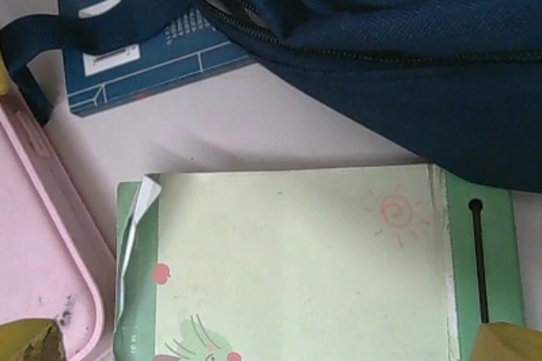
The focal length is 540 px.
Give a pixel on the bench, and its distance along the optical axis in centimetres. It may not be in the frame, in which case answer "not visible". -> not visible
